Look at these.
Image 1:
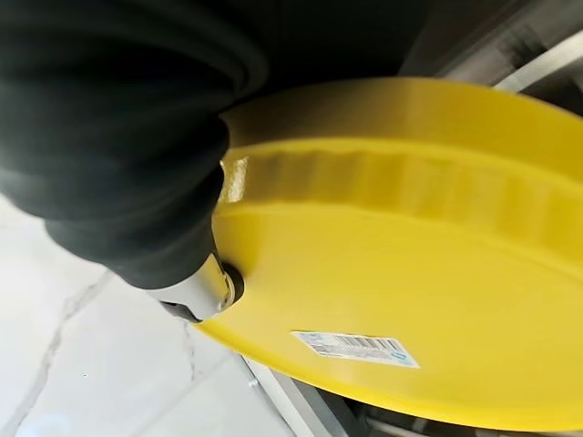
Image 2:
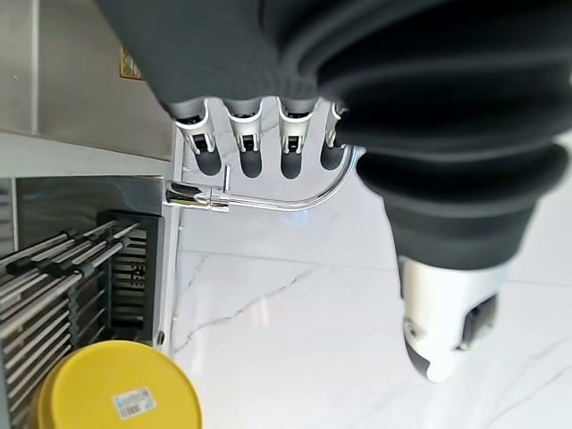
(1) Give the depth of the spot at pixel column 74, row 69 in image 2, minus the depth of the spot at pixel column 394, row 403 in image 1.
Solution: 18.4 centimetres
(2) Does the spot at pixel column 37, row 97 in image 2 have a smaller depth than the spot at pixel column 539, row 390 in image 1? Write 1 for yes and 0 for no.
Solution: 0
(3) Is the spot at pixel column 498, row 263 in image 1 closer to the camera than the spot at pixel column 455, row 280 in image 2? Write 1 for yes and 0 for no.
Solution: 0
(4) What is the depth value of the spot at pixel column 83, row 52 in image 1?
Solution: around 3.8 centimetres
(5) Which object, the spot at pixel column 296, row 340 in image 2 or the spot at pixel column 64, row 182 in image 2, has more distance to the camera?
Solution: the spot at pixel column 296, row 340 in image 2
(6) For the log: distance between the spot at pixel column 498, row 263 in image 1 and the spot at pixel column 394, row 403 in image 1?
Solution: around 16.7 centimetres
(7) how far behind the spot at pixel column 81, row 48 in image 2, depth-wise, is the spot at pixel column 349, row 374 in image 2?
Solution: around 31.1 centimetres
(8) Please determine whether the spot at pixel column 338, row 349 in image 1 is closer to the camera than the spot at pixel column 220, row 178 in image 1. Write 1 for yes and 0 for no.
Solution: 0
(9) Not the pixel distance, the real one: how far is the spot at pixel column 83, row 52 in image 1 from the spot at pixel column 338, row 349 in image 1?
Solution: around 18.1 centimetres
